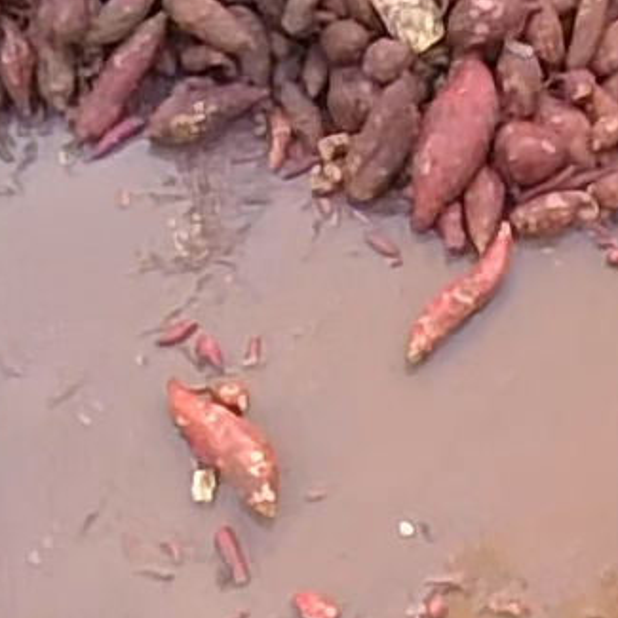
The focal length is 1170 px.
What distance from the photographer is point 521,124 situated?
1414 millimetres

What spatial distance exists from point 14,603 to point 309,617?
0.991 feet

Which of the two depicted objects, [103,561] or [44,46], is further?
[44,46]

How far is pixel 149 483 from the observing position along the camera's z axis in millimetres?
1297

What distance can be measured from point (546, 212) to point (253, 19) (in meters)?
0.44

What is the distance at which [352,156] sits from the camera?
1430mm

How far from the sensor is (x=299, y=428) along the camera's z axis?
131.8cm

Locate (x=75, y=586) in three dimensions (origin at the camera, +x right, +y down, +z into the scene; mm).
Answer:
(-240, 285, 1255)

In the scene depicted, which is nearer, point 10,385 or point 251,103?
point 10,385

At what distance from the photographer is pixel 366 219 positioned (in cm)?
144.1

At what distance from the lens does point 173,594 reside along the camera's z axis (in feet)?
4.08

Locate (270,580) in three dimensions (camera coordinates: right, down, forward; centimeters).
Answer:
(-3.8, 28.1, 124.7)

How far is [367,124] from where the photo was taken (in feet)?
4.63

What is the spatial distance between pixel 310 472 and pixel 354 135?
1.367ft

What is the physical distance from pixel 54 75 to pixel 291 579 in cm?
68.6

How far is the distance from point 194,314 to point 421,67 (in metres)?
0.41

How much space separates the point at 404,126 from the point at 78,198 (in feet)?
1.34

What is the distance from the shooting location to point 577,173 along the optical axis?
1.43 m

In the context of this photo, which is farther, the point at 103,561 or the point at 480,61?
the point at 480,61

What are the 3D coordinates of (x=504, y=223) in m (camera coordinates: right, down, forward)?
(0.239, -0.104, 1.418)

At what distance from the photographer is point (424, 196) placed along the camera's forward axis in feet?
4.62
